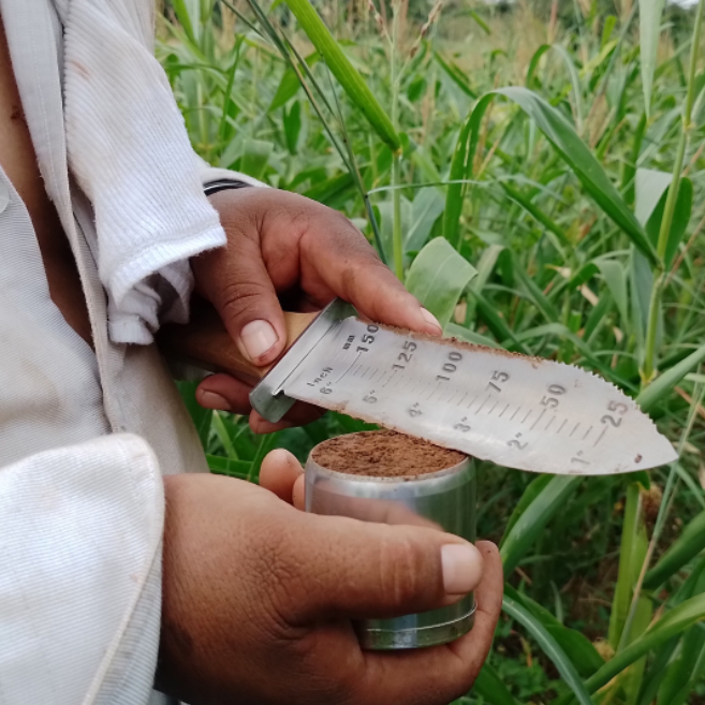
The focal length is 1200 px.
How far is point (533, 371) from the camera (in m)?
0.388
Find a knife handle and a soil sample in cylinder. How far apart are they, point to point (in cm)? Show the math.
Knife handle: at (219, 342), depth ~ 50.6 cm
Soil sample in cylinder: at (397, 498), depth ~ 36.2 cm
Offset across the image ~ 9.2 cm
Depth offset = 50.6 - 36.2 = 14.4 cm
Distance = sqrt(offset across the image**2 + depth offset**2) = sqrt(9.2**2 + 14.4**2) = 17.1 cm
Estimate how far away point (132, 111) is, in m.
0.450
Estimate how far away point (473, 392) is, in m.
0.393
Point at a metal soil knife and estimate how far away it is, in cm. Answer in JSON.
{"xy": [442, 394], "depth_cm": 39.7}
